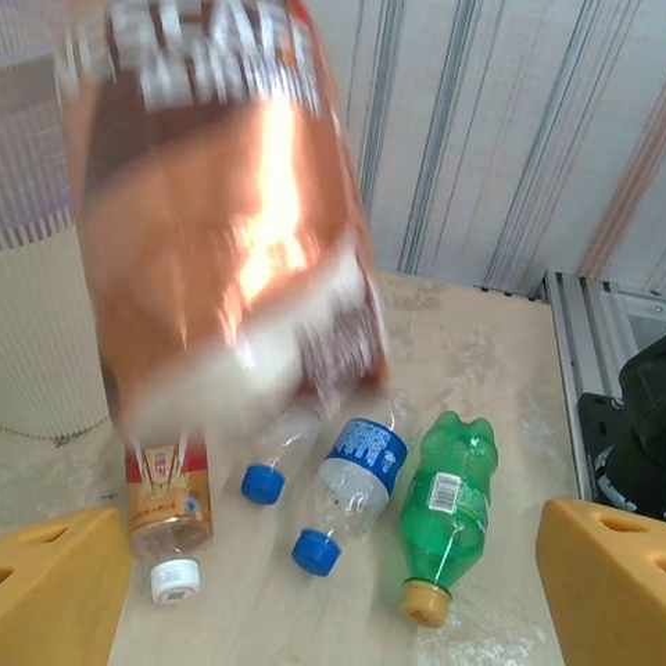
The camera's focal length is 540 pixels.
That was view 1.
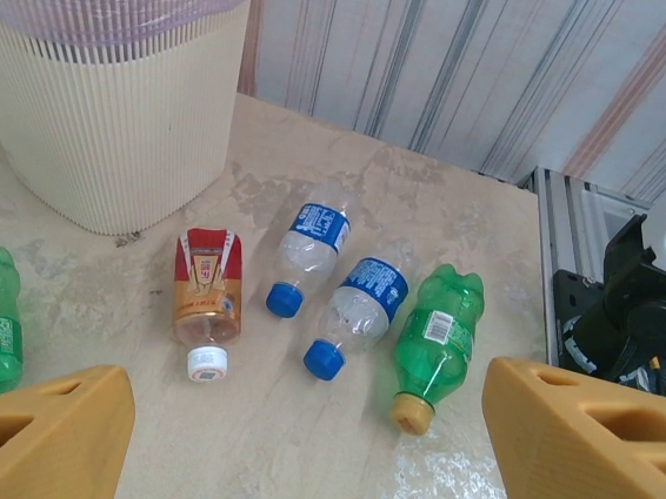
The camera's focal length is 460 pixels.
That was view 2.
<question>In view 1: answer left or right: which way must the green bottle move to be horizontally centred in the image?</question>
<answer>left</answer>
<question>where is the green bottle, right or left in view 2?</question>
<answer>right</answer>
